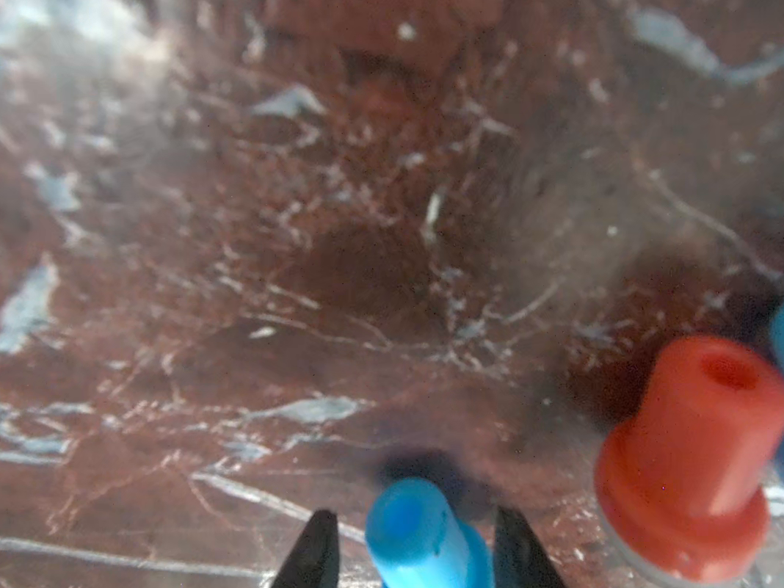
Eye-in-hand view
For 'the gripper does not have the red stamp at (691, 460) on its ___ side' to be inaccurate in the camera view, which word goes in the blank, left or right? Right
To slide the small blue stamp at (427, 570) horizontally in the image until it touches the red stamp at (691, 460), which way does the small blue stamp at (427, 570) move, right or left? Right
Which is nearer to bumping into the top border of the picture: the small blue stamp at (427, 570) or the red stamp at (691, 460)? The red stamp
